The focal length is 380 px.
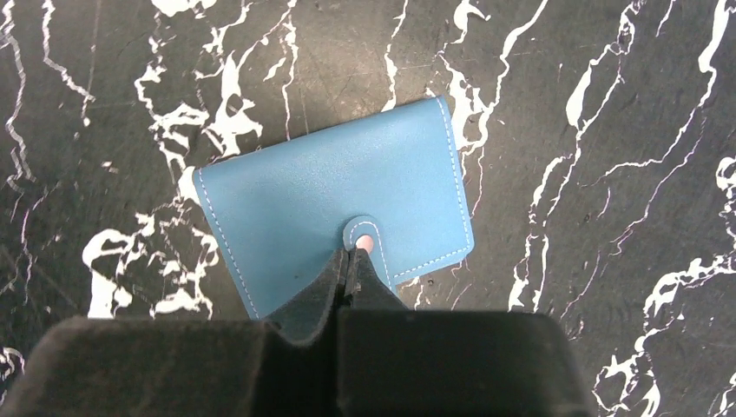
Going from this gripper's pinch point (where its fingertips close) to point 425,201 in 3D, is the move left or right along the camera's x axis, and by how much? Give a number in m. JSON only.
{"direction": "right", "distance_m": 0.032}

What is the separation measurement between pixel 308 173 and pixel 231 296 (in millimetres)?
75

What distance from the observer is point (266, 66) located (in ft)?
0.511

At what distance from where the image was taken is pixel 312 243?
151mm

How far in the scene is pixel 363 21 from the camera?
15.7cm

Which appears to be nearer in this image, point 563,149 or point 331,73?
point 331,73

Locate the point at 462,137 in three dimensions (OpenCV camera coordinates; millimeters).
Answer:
(44, -35, 175)

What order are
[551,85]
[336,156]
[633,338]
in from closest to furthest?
[336,156] < [551,85] < [633,338]

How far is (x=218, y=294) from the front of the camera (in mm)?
174

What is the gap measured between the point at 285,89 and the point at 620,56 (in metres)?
0.159

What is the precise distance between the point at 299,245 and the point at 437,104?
0.079 meters

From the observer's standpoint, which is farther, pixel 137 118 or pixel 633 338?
pixel 633 338

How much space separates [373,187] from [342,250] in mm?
29

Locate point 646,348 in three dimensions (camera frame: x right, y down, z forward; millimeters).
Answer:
(165, 81, 221)

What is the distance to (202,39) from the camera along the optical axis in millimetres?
150

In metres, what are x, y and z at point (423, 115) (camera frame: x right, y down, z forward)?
(0.022, -0.039, 0.151)

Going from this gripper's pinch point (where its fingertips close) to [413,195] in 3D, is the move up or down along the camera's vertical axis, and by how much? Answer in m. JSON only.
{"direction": "up", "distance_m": 0.025}

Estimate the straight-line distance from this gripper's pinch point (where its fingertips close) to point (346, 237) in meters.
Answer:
0.008

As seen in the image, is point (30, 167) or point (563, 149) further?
point (563, 149)

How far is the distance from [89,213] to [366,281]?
0.428ft

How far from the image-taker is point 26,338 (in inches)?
6.51

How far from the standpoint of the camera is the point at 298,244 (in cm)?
15.0

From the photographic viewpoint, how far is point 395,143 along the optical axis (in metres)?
0.150

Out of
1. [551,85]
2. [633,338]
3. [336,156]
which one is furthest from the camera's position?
[633,338]

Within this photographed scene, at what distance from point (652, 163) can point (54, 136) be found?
0.278 m

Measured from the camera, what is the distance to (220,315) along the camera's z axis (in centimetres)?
17.7

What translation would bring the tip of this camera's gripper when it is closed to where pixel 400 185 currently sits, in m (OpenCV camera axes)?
(0.021, -0.029, 0.005)
